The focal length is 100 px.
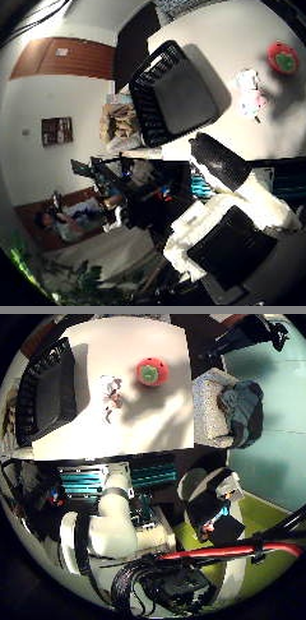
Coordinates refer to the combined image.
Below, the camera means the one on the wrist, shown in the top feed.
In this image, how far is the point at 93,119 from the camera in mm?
2177

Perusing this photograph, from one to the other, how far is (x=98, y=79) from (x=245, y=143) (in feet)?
10.121

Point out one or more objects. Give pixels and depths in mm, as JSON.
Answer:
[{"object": "black slatted basket", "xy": [177, 92], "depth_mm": 409}]

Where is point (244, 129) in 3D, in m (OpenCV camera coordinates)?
(0.302, -0.075, 0.263)

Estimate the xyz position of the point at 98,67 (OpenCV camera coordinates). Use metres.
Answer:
(-1.460, -2.160, 1.995)

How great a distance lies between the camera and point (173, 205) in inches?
55.36

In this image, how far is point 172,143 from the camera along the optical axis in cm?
48.8

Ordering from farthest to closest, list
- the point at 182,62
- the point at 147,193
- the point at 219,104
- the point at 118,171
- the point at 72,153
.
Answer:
the point at 118,171 → the point at 72,153 → the point at 147,193 → the point at 182,62 → the point at 219,104

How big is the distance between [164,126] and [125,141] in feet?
2.256

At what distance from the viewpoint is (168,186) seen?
119.5cm

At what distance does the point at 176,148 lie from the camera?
476 millimetres

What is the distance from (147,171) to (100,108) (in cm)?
202.2

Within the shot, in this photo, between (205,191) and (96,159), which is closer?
(205,191)

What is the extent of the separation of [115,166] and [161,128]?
2386mm

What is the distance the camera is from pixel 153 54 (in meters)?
0.310

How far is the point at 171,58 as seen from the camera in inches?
13.52

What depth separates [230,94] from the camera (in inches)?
10.57

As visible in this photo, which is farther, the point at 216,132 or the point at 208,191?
the point at 208,191
